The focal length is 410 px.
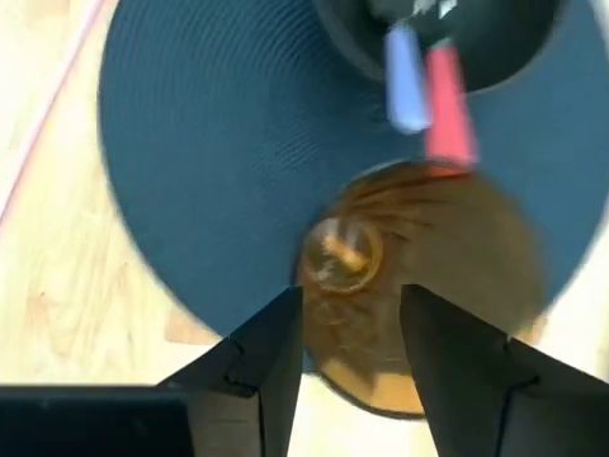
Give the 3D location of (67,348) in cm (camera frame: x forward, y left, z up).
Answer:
(27.9, 16.1, -8.2)

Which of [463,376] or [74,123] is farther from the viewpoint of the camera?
[74,123]

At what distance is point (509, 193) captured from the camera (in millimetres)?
305

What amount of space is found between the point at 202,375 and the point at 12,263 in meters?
0.28

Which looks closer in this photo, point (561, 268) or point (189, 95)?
point (189, 95)

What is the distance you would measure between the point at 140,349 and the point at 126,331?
16 mm

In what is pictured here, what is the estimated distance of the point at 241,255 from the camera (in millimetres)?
286

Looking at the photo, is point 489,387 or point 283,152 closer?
point 489,387

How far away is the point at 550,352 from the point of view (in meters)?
0.31

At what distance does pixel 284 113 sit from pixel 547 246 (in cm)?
22.0

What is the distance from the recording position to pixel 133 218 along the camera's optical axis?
0.916ft

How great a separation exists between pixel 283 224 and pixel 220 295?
66 mm

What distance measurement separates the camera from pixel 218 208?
0.934ft

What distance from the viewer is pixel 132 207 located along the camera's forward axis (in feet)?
0.92

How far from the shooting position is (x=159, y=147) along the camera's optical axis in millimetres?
281

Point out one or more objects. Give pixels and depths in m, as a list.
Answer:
- cup (341,255): 0.282 m

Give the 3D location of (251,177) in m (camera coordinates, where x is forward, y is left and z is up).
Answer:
(0.287, 0.037, 0.036)

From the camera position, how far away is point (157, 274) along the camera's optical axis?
0.921 ft
